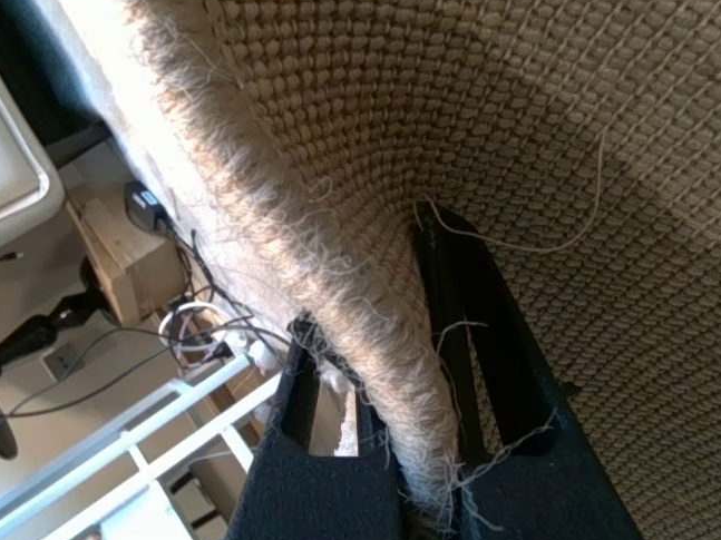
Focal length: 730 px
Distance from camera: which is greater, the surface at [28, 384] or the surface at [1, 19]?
surface at [28, 384]
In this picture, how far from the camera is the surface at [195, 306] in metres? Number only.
1.3
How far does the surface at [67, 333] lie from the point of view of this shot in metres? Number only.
1.9
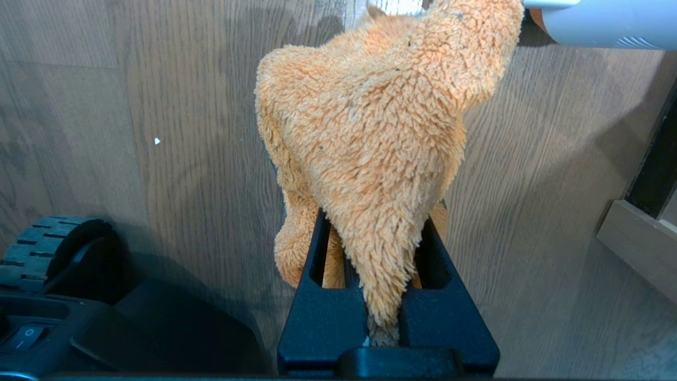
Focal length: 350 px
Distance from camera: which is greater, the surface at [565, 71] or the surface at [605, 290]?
surface at [605, 290]
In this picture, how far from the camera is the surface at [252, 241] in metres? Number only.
0.5
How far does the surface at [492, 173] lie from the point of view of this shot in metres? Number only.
0.4
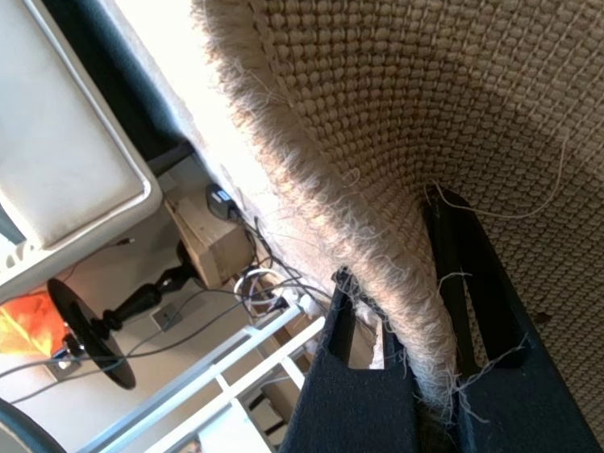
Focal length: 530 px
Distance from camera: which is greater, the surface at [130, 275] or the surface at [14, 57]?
surface at [130, 275]
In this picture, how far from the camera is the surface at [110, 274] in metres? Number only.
1.9
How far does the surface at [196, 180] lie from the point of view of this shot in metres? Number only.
1.4
